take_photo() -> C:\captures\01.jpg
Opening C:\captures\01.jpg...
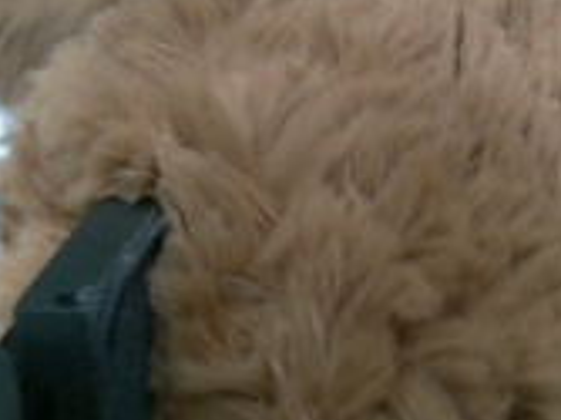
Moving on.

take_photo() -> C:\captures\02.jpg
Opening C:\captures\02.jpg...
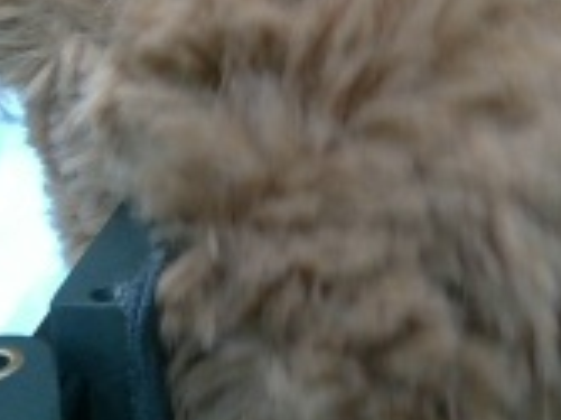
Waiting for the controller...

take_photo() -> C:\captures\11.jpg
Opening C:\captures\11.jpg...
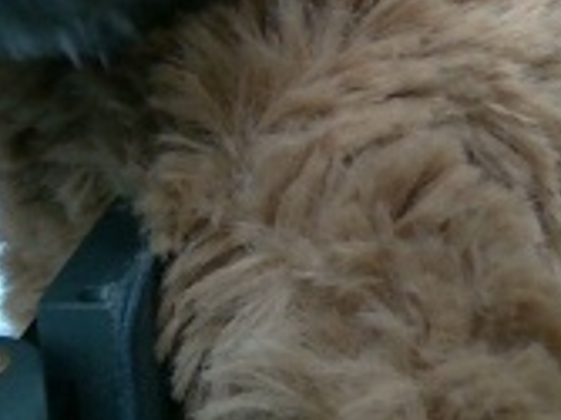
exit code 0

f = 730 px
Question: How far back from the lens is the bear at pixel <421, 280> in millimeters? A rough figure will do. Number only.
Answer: 76

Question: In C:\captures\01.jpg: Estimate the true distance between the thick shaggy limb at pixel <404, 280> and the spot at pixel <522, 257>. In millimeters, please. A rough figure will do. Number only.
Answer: 14

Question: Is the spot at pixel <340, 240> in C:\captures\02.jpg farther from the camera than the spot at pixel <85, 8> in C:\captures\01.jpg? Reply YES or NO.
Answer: NO.

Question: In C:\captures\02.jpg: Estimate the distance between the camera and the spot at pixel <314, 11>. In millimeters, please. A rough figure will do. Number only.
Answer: 83

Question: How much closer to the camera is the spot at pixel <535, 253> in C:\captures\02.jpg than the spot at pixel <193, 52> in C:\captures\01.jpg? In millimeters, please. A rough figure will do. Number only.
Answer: 21

